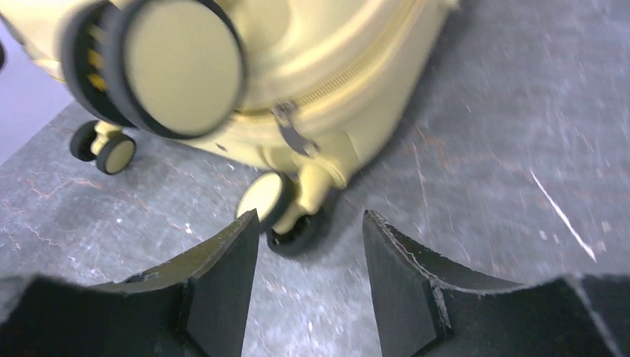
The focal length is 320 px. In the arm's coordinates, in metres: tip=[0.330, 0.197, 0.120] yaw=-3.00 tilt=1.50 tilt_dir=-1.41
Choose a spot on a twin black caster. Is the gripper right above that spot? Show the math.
Twin black caster: at (270, 196)
Spot straight below the gripper: (359, 284)
Error right in the image ≈ -0.049 m
Error up in the image ≈ 0.050 m
Image right, in the arm's axes = (cos(yaw), sin(yaw)) = (cos(-3.00), sin(-3.00)) = (-0.990, -0.141)
Image up, in the arm's axes = (-sin(yaw), cos(yaw)) = (0.141, -0.990)
Move = error right × image right + error up × image up = -0.049 × (-0.990, -0.141) + 0.050 × (0.141, -0.990) = (0.056, -0.043) m
Target = tip + move = (0.330, 0.197) + (0.056, -0.043) = (0.386, 0.154) m
Distance to move = √(0.056² + (-0.043)²) = 0.071 m
Lined up (within 0.02 m)? 0.071 ≥ 0.02, so no
